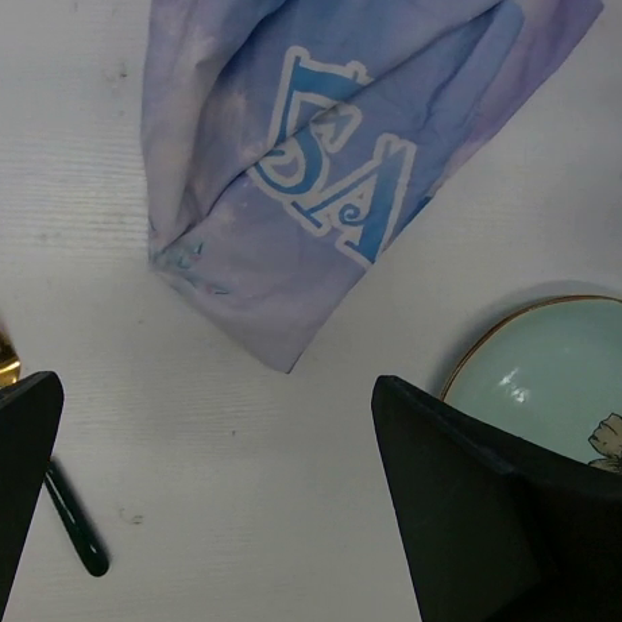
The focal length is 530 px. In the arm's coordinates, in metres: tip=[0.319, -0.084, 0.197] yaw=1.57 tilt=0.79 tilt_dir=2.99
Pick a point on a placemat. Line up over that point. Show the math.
Placemat: at (350, 167)
Where the gripper would land: (186, 320)
Offset right in the image ≈ 0.099 m
Offset up in the image ≈ 0.093 m
Image right, in the arm's axes = (cos(yaw), sin(yaw)) = (cos(1.57), sin(1.57)) = (0.001, 1.000)
Image up, in the arm's axes = (-sin(yaw), cos(yaw)) = (-1.000, 0.001)
Move = offset right · image right + offset up · image up = 0.099 · (0.001, 1.000) + 0.093 · (-1.000, 0.001) = (-0.093, 0.099) m
New position = tip + move = (0.319, -0.084) + (-0.093, 0.099) = (0.226, 0.015) m
Distance to move = √((-0.093)² + 0.099²) = 0.136 m
Lined up before the move (within 0.02 m)? 0.136 ≥ 0.02, so no
